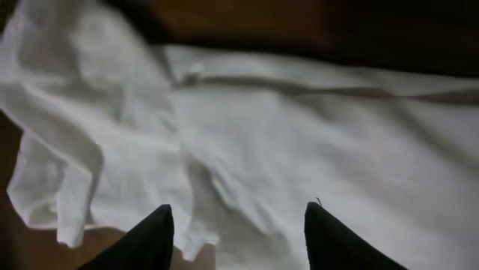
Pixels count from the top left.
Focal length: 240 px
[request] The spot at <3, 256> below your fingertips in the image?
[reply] yes
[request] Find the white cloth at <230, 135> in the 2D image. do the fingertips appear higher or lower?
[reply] lower
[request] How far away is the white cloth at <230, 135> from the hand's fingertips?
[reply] approx 119 millimeters
